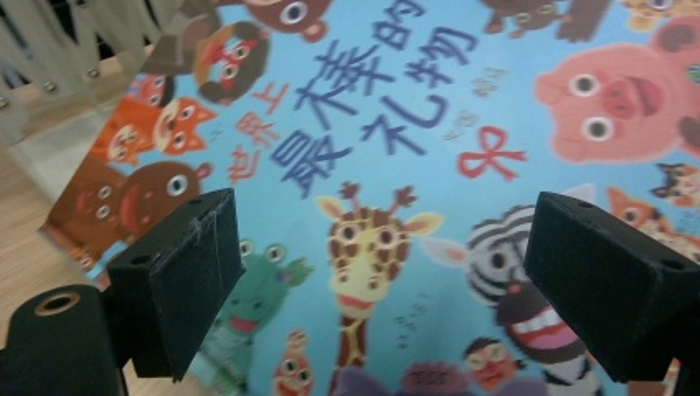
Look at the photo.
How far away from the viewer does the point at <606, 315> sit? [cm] approximately 6.8 centimeters
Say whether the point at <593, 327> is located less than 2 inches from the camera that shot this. no
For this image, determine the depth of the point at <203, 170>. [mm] approximately 190 millimeters
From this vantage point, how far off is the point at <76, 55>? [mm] approximately 321 millimeters
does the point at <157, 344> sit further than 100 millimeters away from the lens no
